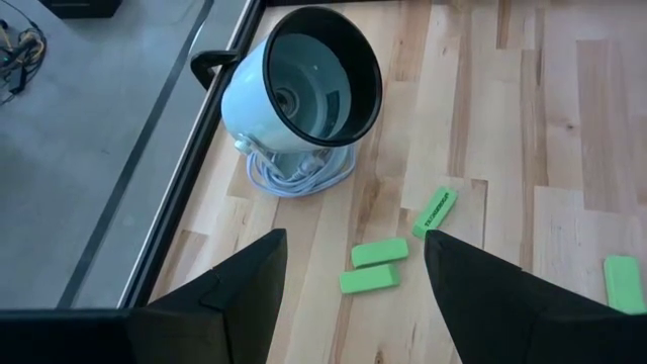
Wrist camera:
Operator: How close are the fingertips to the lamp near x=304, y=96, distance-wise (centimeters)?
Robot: 27.1 cm
